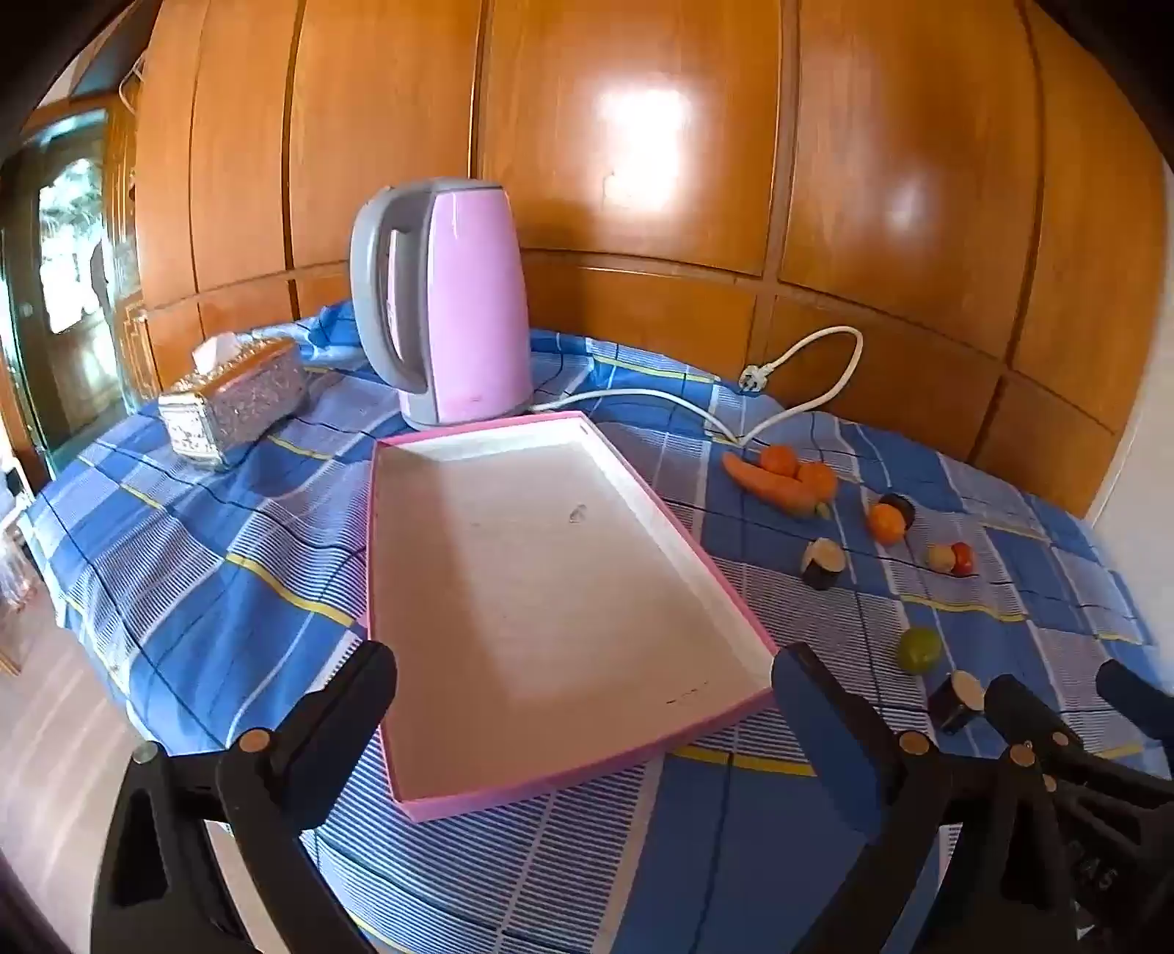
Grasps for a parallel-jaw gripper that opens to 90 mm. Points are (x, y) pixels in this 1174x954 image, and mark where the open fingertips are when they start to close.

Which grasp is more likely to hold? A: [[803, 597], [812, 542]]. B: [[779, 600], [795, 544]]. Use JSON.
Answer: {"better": "A", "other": "slips"}

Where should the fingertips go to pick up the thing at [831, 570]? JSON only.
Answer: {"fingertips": [[788, 554], [848, 588]]}

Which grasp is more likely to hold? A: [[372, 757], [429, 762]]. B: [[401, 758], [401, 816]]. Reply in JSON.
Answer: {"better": "A", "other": "too_narrow"}

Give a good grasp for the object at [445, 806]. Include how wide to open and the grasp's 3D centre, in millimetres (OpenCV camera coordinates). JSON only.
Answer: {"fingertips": [[600, 745], [613, 801]], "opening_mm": 28, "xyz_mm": [10, 114, 172]}

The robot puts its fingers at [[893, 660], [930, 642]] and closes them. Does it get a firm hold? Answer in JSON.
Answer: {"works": true}

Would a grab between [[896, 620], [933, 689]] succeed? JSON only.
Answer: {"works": false, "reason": "blocked"}

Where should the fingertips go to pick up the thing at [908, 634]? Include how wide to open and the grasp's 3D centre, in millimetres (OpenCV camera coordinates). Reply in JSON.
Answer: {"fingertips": [[883, 654], [943, 652]], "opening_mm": 59, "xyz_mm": [218, 93, 226]}

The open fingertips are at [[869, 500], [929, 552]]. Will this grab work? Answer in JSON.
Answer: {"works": false, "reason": "slips"}

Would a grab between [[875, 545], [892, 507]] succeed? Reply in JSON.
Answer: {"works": false, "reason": "blocked"}

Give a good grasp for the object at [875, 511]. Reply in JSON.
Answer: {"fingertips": [[856, 499], [915, 553]]}

